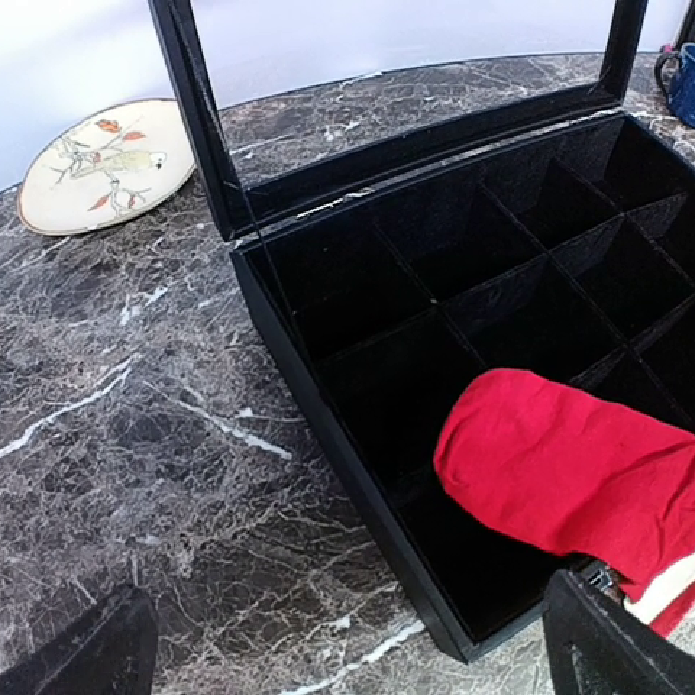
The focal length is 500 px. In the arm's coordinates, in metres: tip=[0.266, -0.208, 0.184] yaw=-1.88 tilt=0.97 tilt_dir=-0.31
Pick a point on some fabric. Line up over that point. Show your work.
Fabric: pixel (569, 471)
Where the gripper would land: (352, 618)
Offset right in the picture: about 0.105 m
Offset up in the picture: about 0.060 m
Picture right, in the arm's axes = (cos(yaw), sin(yaw)) = (cos(-1.88), sin(-1.88)) = (-0.304, -0.953)
Picture up, in the arm's axes = (-sin(yaw), cos(yaw)) = (0.953, -0.304)
Move = offset right * picture right + offset up * picture up = 0.105 * (-0.304, -0.953) + 0.060 * (0.953, -0.304) = (0.025, -0.118) m
Target = tip + move = (0.266, -0.208) + (0.025, -0.118) = (0.291, -0.326) m
Distance to move = sqrt(0.025^2 + (-0.118)^2) = 0.121 m
Lined up to begin with (within 0.02 m)? 0.121 >= 0.02, so no
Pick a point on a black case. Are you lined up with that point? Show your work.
Black case: pixel (552, 254)
Where the gripper would land: (352, 618)
Offset right in the picture: about 0.130 m
Offset up in the picture: about 0.198 m
Picture right, in the arm's axes = (cos(yaw), sin(yaw)) = (cos(-1.88), sin(-1.88)) = (-0.304, -0.953)
Picture up, in the arm's axes = (-sin(yaw), cos(yaw)) = (0.953, -0.304)
Move = offset right * picture right + offset up * picture up = 0.130 * (-0.304, -0.953) + 0.198 * (0.953, -0.304) = (0.149, -0.184) m
Target = tip + move = (0.266, -0.208) + (0.149, -0.184) = (0.415, -0.392) m
Distance to move = sqrt(0.149^2 + (-0.184)^2) = 0.237 m
Lined up (within 0.02 m)? 0.237 >= 0.02, so no
